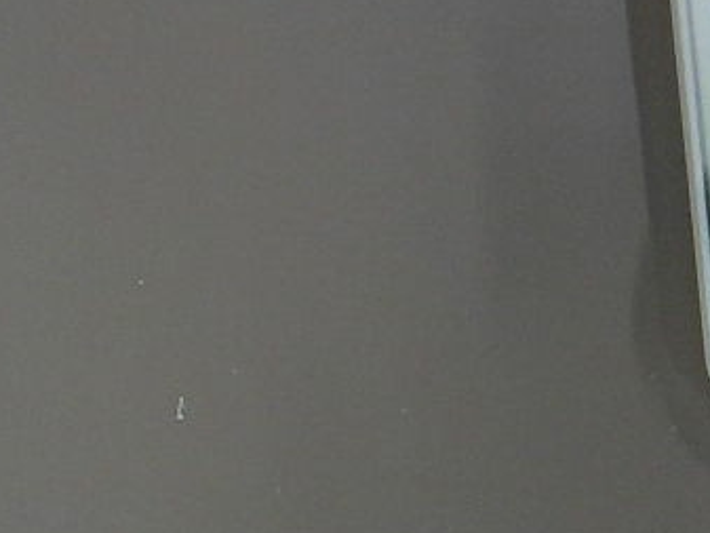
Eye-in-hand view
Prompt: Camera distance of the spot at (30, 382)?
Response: About 0.324 m from the camera.

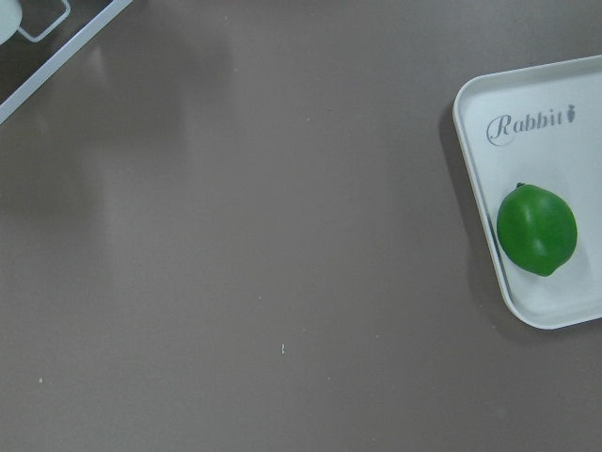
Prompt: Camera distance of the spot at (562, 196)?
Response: About 0.378 m from the camera.

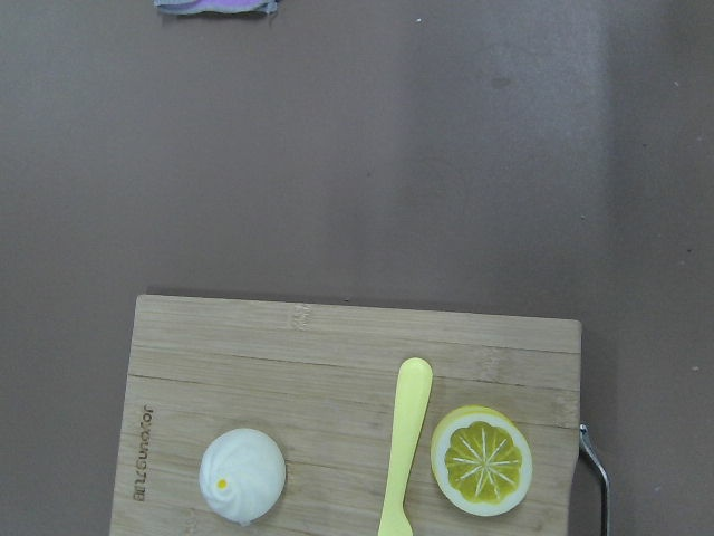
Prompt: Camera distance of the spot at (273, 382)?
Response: About 0.370 m from the camera.

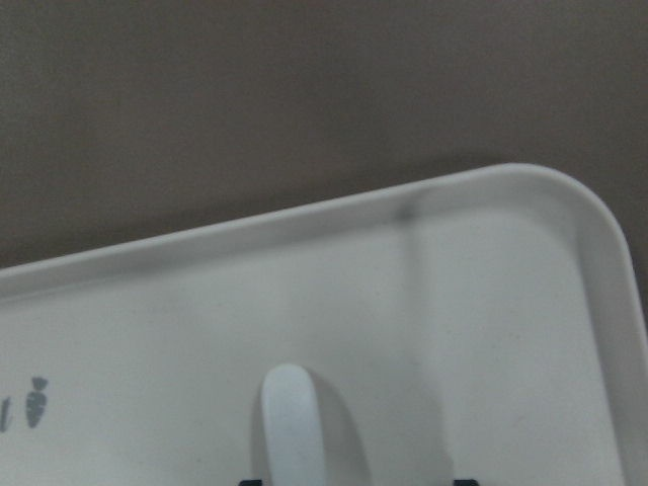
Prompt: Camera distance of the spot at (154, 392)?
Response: About 0.166 m from the camera.

